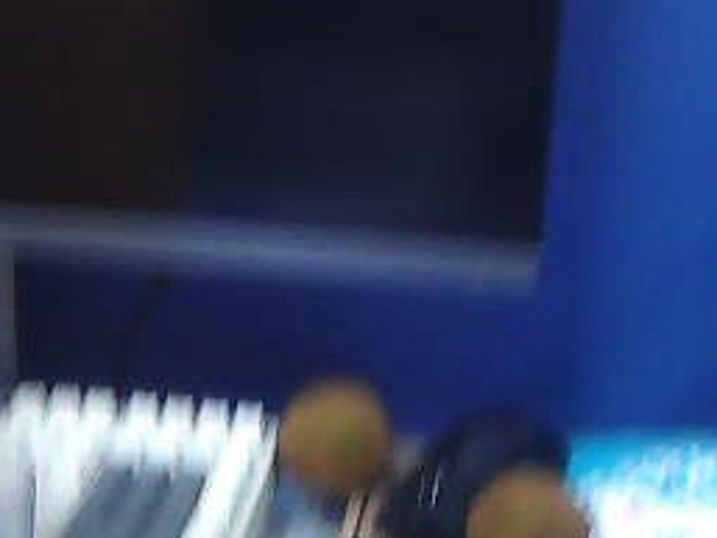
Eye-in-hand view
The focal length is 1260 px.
Can you tell me which is farther away, the point at (46, 232) or the point at (693, 277)? The point at (693, 277)
Estimate the camera's range to the point at (364, 400). Report lengths in millimeters. Approximately 664mm
How far away does the point at (408, 115) sit from the point where this was shot? Report lengths in millimeters. Approximately 549mm
Figure out whether the point at (341, 110) or the point at (255, 408) is nearer the camera. The point at (341, 110)
The point at (15, 137) — depth? Report lengths in millimeters. Approximately 569mm
